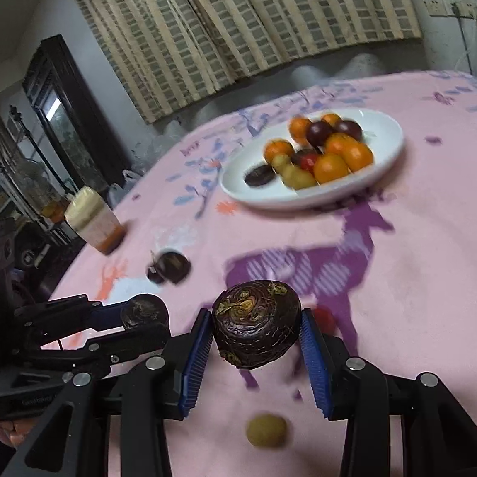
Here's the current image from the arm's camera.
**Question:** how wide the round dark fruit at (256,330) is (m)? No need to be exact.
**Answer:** 0.04 metres

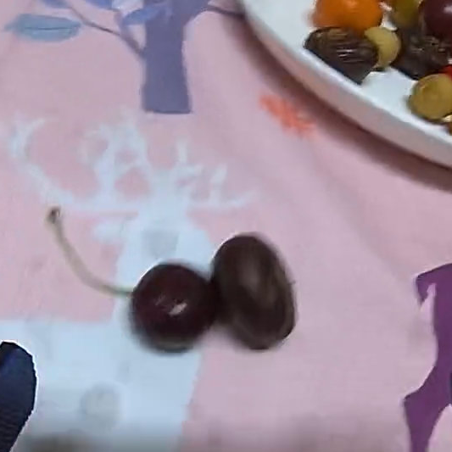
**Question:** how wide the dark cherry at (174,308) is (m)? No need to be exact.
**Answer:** 0.03 metres

